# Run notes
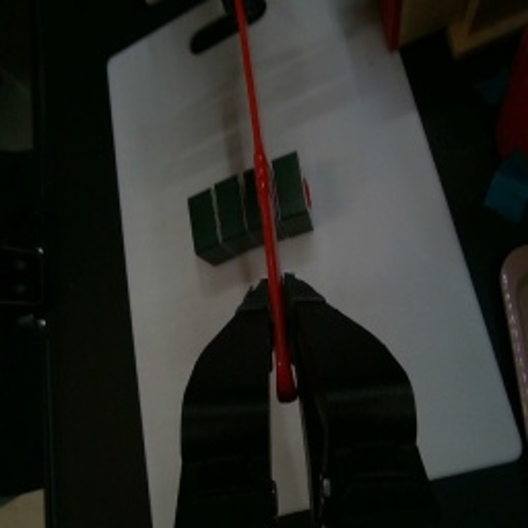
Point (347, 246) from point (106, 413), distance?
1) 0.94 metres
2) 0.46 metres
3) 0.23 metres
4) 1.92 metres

3

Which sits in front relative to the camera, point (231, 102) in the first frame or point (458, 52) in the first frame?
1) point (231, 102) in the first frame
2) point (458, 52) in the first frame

2

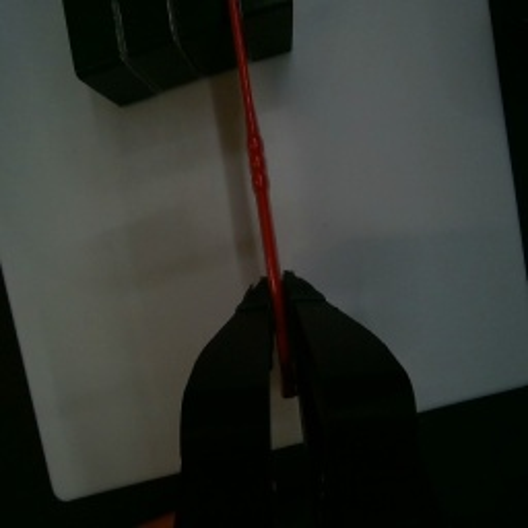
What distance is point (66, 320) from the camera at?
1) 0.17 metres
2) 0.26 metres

1

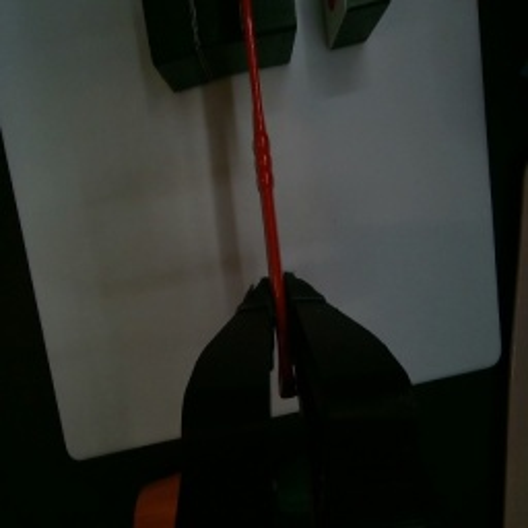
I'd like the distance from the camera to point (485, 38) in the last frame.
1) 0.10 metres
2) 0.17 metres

2

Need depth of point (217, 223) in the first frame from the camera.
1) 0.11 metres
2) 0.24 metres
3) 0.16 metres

2

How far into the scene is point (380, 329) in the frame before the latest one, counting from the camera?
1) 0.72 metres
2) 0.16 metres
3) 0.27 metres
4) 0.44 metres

2

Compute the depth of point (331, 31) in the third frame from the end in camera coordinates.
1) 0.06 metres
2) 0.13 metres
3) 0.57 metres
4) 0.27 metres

4

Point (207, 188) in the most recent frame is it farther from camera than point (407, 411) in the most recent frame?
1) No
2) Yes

2

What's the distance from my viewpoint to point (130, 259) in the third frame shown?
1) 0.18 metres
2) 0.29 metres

1

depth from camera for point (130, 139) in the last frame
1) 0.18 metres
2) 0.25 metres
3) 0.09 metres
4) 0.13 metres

1

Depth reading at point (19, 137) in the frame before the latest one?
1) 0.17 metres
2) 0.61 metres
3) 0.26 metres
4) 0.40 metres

1

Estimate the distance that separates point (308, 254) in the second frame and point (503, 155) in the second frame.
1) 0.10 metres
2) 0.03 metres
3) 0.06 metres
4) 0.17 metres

1

